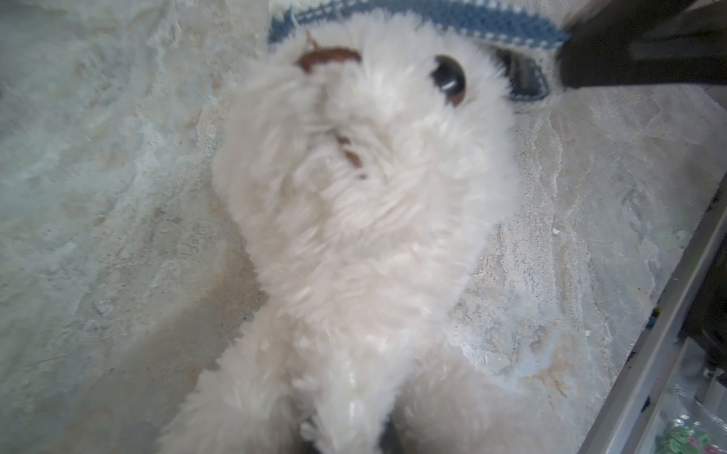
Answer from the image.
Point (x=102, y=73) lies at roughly 201 mm from the camera.
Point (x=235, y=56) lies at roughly 230 mm from the camera.
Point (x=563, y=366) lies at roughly 195 mm from the camera.
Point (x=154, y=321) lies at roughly 156 mm from the camera.
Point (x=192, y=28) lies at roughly 231 mm from the camera.
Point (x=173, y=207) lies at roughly 179 mm from the camera.
